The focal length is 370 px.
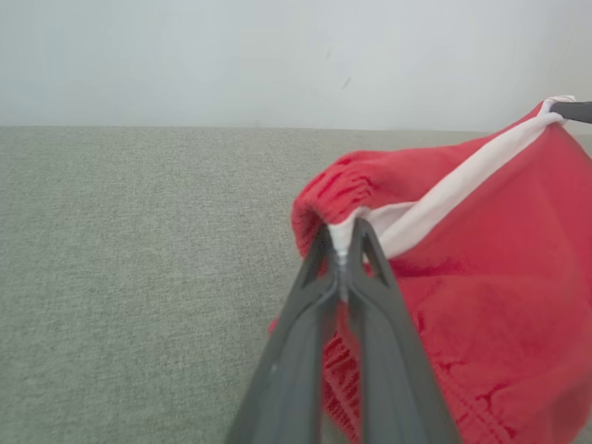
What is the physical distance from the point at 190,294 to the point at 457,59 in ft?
1.78

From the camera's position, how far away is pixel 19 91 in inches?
17.82

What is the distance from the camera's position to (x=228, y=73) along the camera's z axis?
489 mm

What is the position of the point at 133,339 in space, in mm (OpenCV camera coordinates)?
(-69, 51, 167)

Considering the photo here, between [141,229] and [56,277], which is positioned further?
[141,229]

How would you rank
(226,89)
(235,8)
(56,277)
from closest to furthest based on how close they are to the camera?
(56,277) < (235,8) < (226,89)

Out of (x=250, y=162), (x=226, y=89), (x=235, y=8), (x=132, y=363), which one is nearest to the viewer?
(x=132, y=363)

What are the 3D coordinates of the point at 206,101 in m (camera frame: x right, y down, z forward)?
(-0.115, -0.159, 0.506)

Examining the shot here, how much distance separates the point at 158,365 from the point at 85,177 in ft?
0.52

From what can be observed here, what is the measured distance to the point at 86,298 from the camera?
182 mm

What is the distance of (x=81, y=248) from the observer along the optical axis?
0.676ft

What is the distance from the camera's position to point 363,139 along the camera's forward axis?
0.37 metres

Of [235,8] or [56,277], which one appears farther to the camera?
[235,8]

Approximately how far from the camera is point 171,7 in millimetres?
432

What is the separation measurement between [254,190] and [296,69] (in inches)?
11.84

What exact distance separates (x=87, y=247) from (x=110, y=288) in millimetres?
34

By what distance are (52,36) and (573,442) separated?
56.5cm

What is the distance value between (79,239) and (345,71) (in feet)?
1.39

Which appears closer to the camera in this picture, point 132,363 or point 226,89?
point 132,363

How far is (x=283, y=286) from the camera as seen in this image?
7.80 inches

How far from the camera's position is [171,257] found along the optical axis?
207 millimetres

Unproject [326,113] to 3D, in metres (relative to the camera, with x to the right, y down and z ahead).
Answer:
(0.047, -0.162, 0.551)

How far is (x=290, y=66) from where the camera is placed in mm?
500
